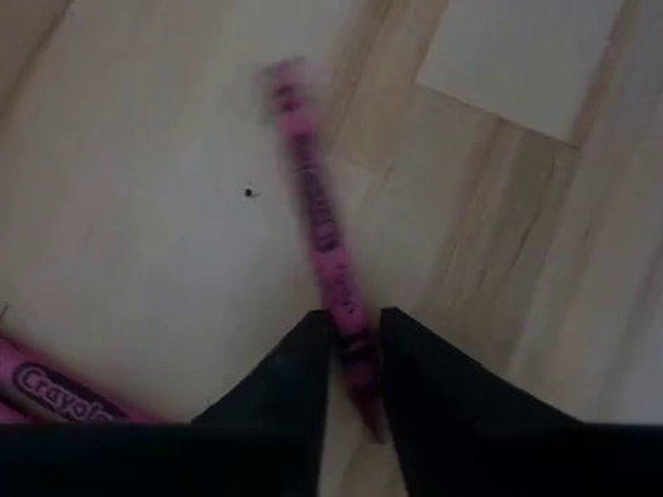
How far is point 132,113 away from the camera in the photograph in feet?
0.352

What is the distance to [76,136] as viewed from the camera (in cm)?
10.6

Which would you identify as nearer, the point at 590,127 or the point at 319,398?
the point at 319,398

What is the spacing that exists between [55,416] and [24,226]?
44 millimetres

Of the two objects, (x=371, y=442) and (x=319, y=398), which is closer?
(x=319, y=398)

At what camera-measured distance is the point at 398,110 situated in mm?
110

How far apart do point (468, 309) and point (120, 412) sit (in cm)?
8.1

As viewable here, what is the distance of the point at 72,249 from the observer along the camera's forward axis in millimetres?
104

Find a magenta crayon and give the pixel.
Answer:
(311,205)

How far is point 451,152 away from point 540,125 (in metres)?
0.022

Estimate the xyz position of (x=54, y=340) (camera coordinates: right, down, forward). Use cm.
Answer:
(-6.4, 2.1, 10.1)

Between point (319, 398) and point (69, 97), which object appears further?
point (69, 97)

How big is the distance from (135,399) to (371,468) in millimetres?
55

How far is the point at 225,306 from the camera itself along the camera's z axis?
10.4 cm

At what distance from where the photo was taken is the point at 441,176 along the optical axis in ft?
0.357

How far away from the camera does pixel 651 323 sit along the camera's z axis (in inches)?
4.22

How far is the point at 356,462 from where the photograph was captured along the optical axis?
102 mm

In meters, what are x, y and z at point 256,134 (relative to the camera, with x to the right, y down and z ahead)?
(-0.018, -0.027, 0.108)
